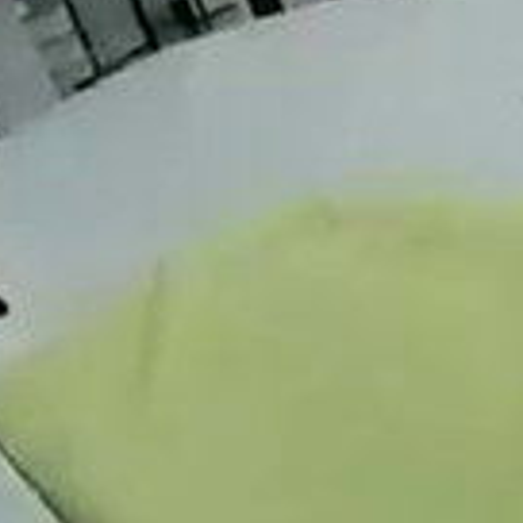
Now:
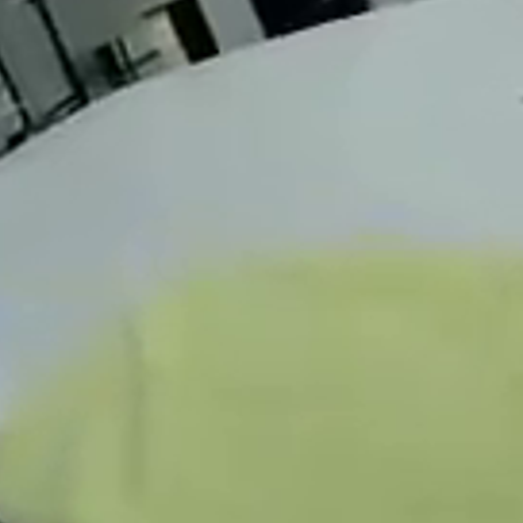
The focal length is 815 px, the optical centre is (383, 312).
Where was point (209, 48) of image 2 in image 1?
[274, 4]
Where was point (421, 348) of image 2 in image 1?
[311, 412]
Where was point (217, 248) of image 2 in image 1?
[173, 245]
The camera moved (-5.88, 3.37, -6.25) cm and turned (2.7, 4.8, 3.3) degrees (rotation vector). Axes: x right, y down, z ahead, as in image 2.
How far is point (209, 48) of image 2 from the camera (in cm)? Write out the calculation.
Same point in image 1: (274, 4)
Lens distortion: too large to triangulate
Depth ≈ 343.8 cm
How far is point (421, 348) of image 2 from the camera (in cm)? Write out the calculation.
Same point in image 1: (311, 412)
Lens distortion: small
With the camera's turn undone = (311, 412) rotated by (-2.7, -4.8, -3.3) degrees = (248, 459)
Disparity in x = 248 − 421 = -173 px
Pixels from centre = 248 − 383 = -135 px
Depth = (focal length × move right − pixels from centre × move ahead) / disparity = (815 × (-5.88) − (-135) × (-6.25)) / (-173) = (-4792.2 − 843.75) / (-173) = -5635.95 / (-173) = 32.6 cm
